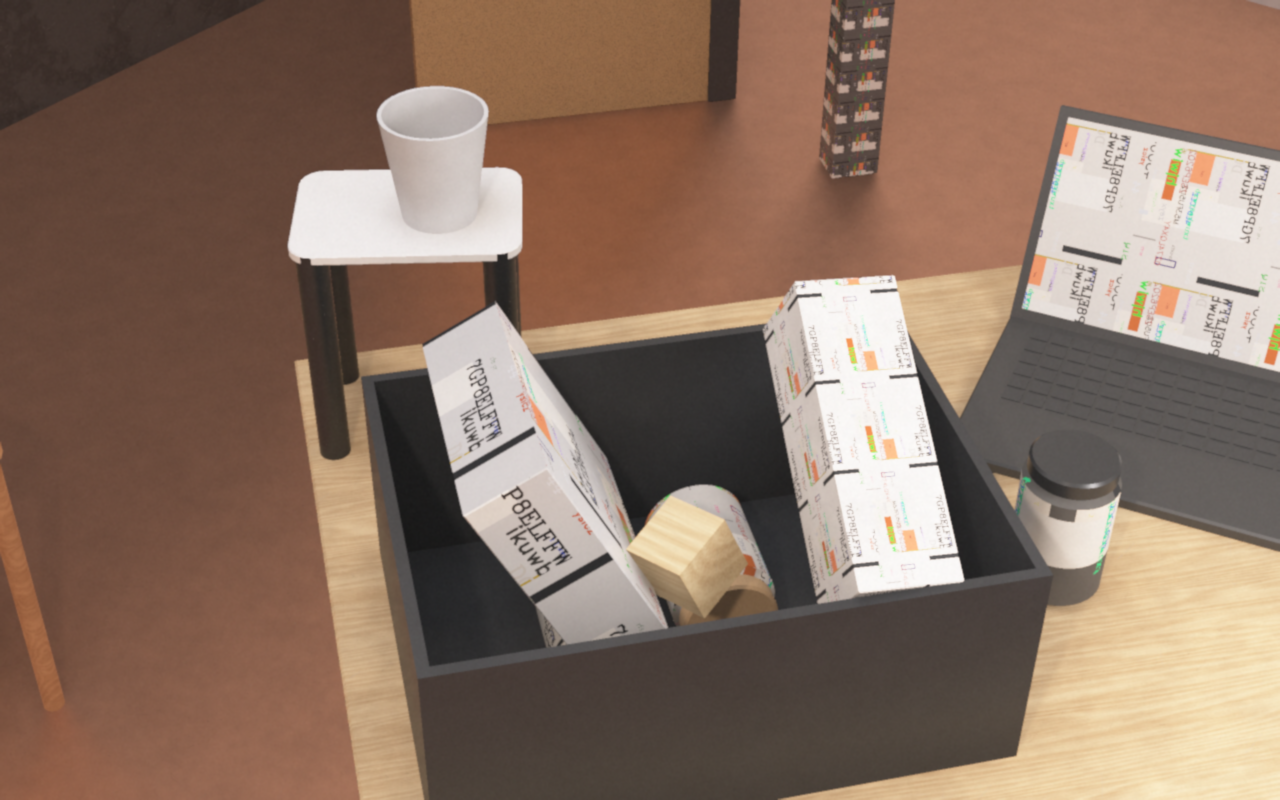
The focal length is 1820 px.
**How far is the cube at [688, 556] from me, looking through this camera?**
Close to 1.17 meters.

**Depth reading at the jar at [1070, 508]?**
Maybe 1.29 meters.

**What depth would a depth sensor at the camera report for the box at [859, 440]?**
The box at [859, 440] sits about 1.15 meters away.

